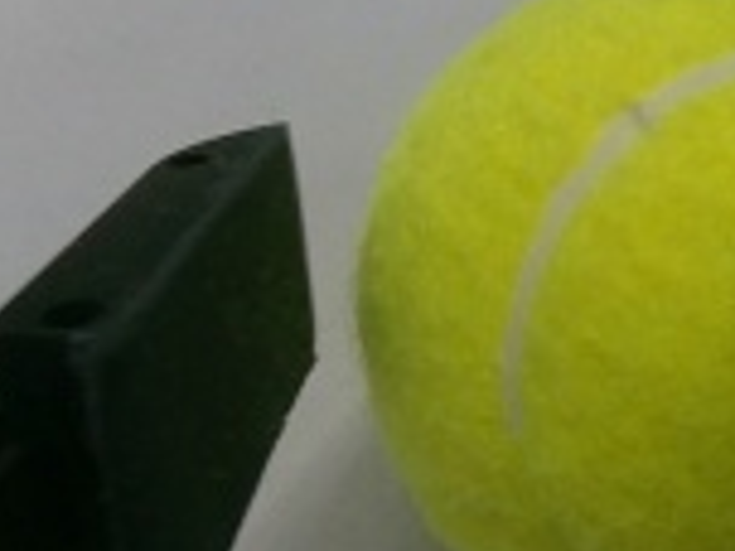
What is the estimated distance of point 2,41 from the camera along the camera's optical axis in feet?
0.536

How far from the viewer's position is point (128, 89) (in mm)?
157

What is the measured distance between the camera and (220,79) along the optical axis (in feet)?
0.514

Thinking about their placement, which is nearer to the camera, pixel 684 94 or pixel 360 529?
pixel 684 94

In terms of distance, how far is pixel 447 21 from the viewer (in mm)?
157

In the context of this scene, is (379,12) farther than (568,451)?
Yes

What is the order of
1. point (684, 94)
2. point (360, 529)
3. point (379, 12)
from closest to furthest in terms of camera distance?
point (684, 94)
point (360, 529)
point (379, 12)

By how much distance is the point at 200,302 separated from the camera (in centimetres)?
8.6

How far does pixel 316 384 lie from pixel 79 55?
61 mm

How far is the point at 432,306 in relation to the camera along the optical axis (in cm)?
7.6

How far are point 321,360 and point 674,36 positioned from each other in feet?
0.254

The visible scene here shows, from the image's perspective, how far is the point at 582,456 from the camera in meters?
0.070

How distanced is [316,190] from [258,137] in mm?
45

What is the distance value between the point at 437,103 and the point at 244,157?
0.081 ft

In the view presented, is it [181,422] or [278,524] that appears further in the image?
[278,524]

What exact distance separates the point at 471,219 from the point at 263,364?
3.0 centimetres

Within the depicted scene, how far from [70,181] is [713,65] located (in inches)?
4.13

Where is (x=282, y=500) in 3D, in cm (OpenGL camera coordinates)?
(-0.9, -2.7, -12.9)

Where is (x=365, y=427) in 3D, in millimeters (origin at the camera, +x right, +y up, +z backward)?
(0, -19, -132)

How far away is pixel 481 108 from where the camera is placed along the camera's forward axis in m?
0.074

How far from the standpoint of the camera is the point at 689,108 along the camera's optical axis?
6.5 centimetres

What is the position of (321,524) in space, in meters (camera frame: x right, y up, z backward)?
(-0.005, -0.029, -0.127)

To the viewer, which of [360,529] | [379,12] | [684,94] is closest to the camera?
[684,94]
